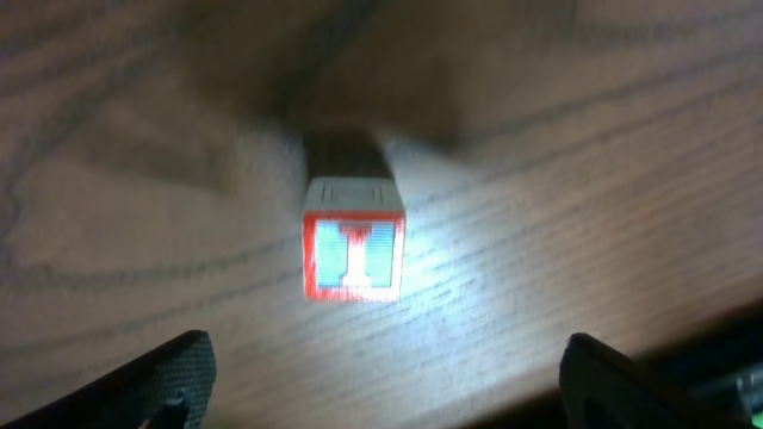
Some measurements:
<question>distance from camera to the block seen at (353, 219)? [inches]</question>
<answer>4.3 in</answer>
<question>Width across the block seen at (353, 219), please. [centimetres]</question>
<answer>2.9 cm</answer>
